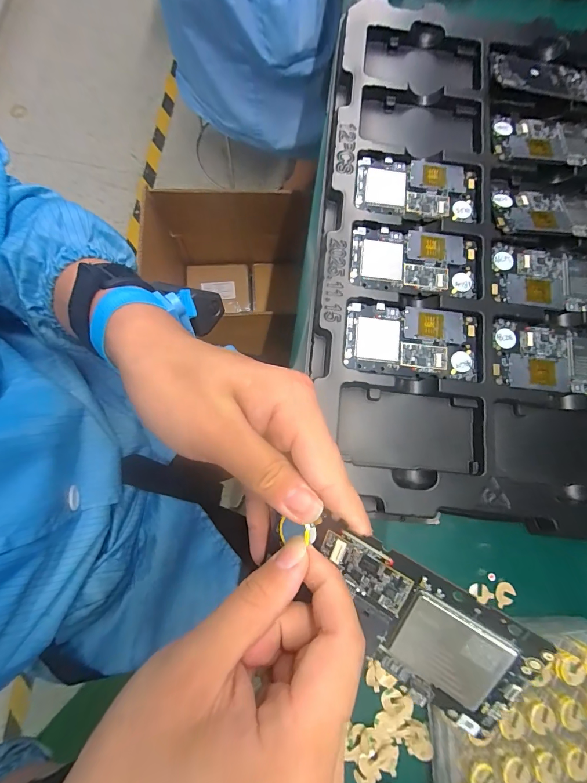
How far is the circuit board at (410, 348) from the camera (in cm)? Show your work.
Endpoints: (344, 335), (475, 346)
Actual size ≈ 12.7 cm
Size in the image = √((475 - 344)² + (346 - 335)²) = 131 px
Focal length ≈ 340 px
Depth = focal length · actual size / size in the image = 340 · 12.7 / 131 = 33.0 cm
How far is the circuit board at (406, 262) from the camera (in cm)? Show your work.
Endpoints: (350, 255), (476, 267)
Actual size ≈ 12.8 cm
Size in the image = √((476 - 350)² + (267 - 255)²) = 127 px
Depth = focal length · actual size / size in the image = 340 · 12.8 / 127 = 34.3 cm
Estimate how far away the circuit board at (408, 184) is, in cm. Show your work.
Endpoints: (355, 181), (475, 198)
Actual size ≈ 12.7 cm
Size in the image = √((475 - 355)² + (198 - 181)²) = 121 px
Depth = focal length · actual size / size in the image = 340 · 12.7 / 121 = 35.7 cm
